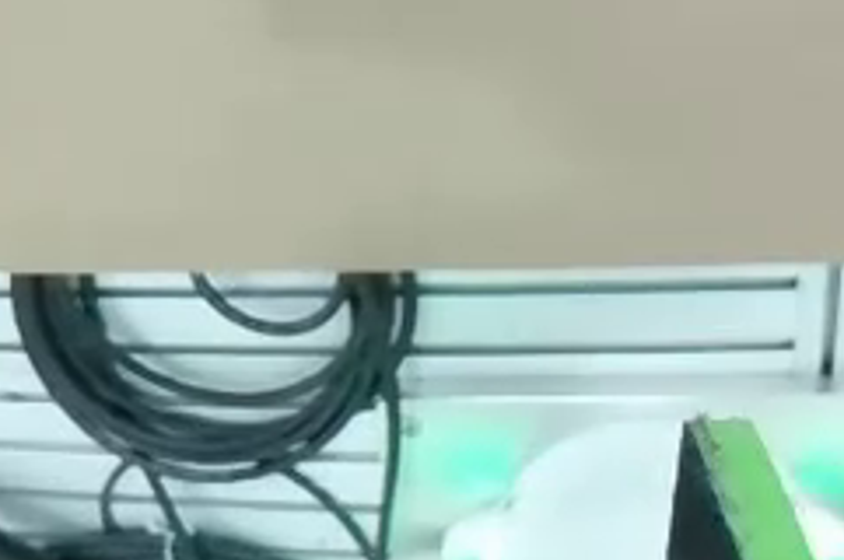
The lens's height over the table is 310 millimeters.
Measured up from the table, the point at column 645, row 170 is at 0 millimeters.
